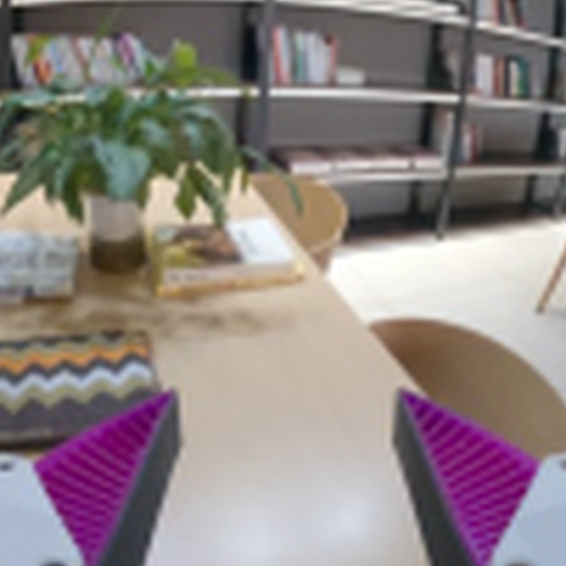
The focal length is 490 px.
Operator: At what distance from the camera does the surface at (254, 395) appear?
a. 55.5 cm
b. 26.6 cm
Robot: a.
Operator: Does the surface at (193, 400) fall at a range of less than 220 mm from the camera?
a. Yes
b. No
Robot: b.
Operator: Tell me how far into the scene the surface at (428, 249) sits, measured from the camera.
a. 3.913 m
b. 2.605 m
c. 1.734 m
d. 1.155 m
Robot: b.
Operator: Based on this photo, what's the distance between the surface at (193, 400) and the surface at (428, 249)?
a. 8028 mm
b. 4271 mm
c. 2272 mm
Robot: c.
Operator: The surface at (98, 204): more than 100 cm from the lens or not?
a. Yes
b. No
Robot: b.
